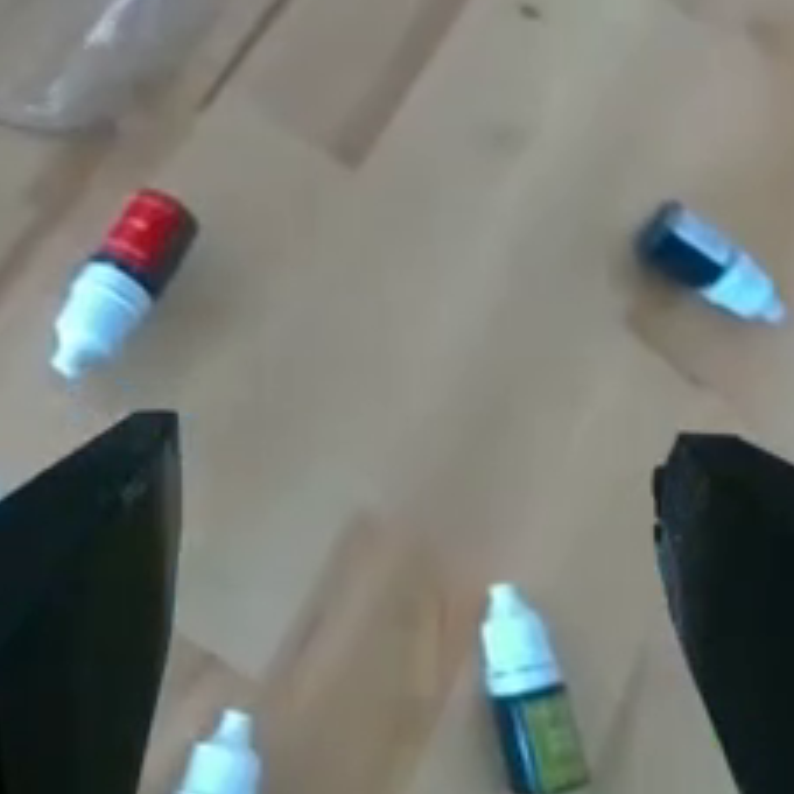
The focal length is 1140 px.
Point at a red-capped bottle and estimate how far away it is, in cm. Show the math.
Location: (127, 274)
Opposite edges: (59, 373), (174, 202)
Size in pixels = sqrt((174 - 59)**2 + (373 - 202)**2) = 206 px
Actual size ~ 4.8 cm
Distance = focal length * actual size / size in pixels = 1140 * 4.8 / 206 = 26.6 cm
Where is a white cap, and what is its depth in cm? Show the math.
Location: (515, 641)
Opposite edges: (513, 586), (525, 691)
Size in pixels = sqrt((525 - 513)**2 + (691 - 586)**2) = 106 px
Actual size ~ 2.4 cm
Distance = focal length * actual size / size in pixels = 1140 * 2.4 / 106 = 25.8 cm
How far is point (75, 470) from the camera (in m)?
0.089
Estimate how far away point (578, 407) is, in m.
0.317
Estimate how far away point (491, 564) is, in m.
0.291
